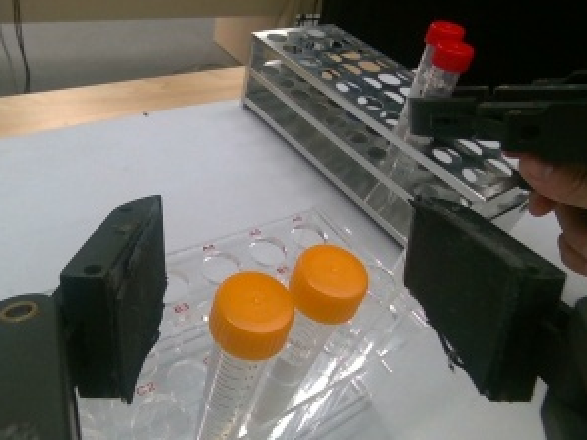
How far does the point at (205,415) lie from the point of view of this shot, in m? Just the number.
0.134
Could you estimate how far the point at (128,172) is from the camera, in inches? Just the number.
12.4
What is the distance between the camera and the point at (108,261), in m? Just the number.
0.072
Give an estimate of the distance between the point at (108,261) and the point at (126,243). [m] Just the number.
0.008
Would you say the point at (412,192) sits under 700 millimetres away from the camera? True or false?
True
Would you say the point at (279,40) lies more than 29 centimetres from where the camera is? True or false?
True
